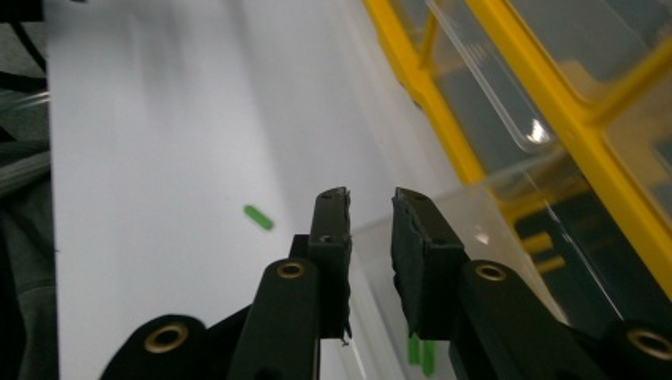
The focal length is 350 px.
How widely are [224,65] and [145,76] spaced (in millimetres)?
74

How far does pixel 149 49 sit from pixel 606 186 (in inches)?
14.46

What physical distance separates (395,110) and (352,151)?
0.05 m

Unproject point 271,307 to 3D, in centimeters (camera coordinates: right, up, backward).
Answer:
(-1.1, -2.1, -6.0)

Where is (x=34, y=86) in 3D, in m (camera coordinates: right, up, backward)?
(-0.921, 0.317, -1.046)

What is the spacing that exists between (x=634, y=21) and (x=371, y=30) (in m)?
0.23

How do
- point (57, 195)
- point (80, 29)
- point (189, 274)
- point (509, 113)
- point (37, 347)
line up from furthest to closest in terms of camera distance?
point (80, 29) > point (37, 347) > point (57, 195) > point (189, 274) > point (509, 113)

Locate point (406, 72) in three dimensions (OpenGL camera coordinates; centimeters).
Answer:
(5.5, 9.1, -26.6)

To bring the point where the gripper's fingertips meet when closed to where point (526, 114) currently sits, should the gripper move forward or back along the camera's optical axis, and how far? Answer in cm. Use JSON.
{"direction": "forward", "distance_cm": 4.3}

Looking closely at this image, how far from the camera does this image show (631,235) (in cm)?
12.3

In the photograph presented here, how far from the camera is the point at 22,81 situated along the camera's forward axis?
1022mm

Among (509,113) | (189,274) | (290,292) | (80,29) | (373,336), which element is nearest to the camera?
(290,292)

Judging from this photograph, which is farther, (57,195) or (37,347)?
(37,347)

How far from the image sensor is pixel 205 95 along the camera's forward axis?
0.987 feet

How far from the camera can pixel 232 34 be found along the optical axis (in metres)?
0.33

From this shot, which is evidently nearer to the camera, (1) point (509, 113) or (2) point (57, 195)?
(1) point (509, 113)

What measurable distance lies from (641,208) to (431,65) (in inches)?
6.75

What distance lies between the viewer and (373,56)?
1.000 ft

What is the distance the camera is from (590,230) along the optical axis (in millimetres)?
214

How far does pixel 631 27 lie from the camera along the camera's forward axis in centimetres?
11.1

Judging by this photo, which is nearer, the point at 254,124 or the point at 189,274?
the point at 189,274

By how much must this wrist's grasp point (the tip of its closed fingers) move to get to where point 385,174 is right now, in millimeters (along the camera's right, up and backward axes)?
(29, 18, -147)

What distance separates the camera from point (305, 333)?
0.06 metres

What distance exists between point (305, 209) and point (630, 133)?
186 mm

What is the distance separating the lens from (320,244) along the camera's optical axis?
0.08 metres

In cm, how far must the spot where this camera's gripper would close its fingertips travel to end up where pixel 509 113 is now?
9.9

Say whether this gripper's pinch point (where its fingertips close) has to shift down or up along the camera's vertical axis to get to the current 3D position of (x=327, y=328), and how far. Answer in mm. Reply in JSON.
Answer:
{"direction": "down", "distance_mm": 25}
